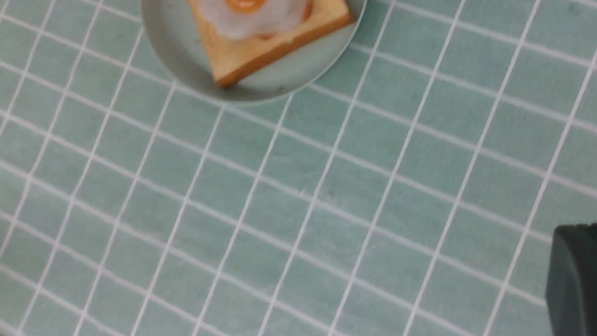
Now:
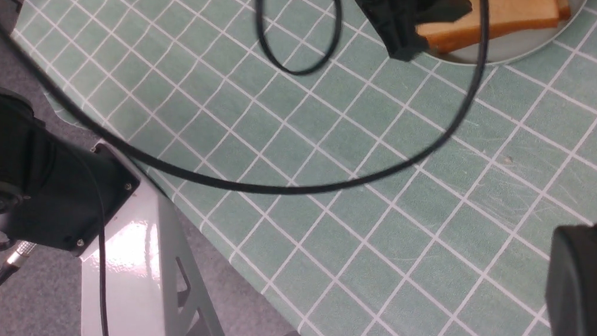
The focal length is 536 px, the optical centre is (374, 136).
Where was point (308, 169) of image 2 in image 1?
[115, 251]
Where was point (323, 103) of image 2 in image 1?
[111, 167]
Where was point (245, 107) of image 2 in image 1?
[21, 189]
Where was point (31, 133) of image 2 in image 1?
moved
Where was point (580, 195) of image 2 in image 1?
[410, 221]
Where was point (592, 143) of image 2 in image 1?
[411, 158]
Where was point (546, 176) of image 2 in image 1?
[372, 206]
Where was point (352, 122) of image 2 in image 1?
[149, 185]
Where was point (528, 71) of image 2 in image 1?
[329, 85]
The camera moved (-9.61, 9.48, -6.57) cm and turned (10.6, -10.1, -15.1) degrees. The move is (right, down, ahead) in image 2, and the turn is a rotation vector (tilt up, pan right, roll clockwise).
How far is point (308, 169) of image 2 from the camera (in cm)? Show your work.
Same point in image 1: (115, 251)
Lens distortion: small
Without the rotation = (115, 251) rotated by (-10.6, 10.1, 15.1) degrees = (181, 287)
Shift in x = 181 - 308 = -127 px
Pixels from centre = 181 - 374 = -193 px
Depth = (focal length * move right - pixels from centre * move ahead) / shift = (536 * (-9.61) - (-193) * (-6.57)) / (-127) = (-5150.96 - 1268.01) / (-127) = -6418.97 / (-127) = 50.5 cm
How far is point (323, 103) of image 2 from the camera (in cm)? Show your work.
Same point in image 1: (111, 167)
Lens distortion: small
Without the rotation = (111, 167) rotated by (-10.6, 10.1, 15.1) degrees = (204, 207)
Shift in x = 204 - 323 = -119 px
Pixels from centre = 204 - 374 = -170 px
Depth = (focal length * move right - pixels from centre * move ahead) / shift = (536 * (-9.61) - (-170) * (-6.57)) / (-119) = (-5150.96 - 1116.9) / (-119) = -6267.86 / (-119) = 52.7 cm
